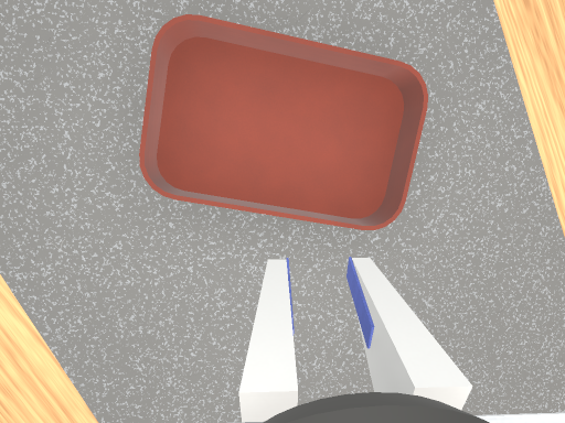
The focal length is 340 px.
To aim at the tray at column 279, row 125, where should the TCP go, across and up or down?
Left by 0.4 inches, up by 0.7 inches.
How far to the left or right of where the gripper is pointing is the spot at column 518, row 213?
Right by 5.8 inches.
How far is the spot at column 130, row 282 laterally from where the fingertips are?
Left by 4.1 inches.
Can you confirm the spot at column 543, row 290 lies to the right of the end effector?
Yep.
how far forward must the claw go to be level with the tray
4.2 inches.
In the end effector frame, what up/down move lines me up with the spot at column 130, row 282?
Down by 2.6 inches.
